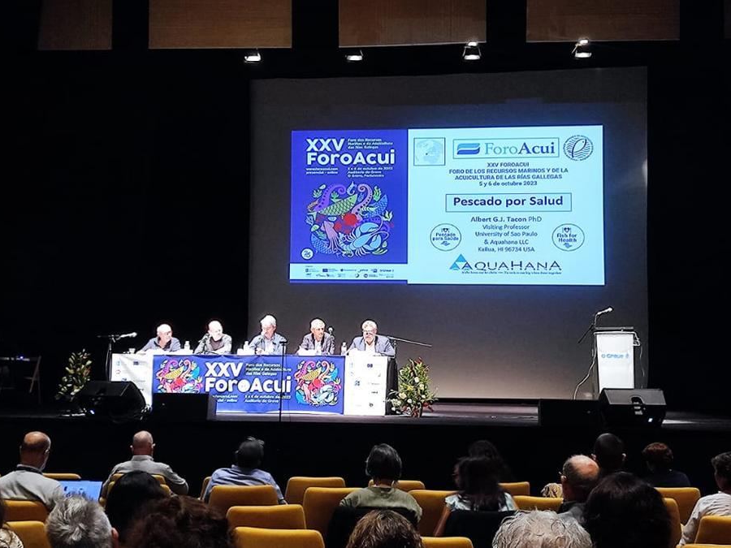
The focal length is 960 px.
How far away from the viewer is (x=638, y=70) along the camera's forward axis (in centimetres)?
1007

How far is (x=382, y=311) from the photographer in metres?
10.4

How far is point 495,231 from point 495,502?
20.4 ft

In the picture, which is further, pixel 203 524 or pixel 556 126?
pixel 556 126

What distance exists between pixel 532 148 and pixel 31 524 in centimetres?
752

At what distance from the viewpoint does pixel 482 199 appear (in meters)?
9.97

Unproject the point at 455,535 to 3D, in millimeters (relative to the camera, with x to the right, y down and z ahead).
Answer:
(350, 1020, 3751)

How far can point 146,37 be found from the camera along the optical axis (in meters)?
9.45

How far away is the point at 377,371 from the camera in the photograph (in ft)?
27.5

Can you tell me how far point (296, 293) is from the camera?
1059cm

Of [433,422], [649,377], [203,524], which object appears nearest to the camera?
[203,524]

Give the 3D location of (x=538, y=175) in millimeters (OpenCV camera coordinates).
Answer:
(1788, -1013, 9899)

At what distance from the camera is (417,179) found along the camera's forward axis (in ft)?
33.3

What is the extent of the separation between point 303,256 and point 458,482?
6.63 metres

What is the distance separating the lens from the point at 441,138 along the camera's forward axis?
1018 cm

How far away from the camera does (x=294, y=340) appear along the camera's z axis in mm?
10544

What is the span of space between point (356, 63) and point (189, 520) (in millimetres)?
8970

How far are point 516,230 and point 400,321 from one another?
62.4 inches

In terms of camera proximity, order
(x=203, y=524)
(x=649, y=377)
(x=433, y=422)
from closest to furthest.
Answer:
(x=203, y=524) → (x=433, y=422) → (x=649, y=377)

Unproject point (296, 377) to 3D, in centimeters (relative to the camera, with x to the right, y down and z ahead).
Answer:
(-60, 90, 842)

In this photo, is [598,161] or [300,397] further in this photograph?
[598,161]

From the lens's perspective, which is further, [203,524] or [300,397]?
[300,397]

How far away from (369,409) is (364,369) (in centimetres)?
35
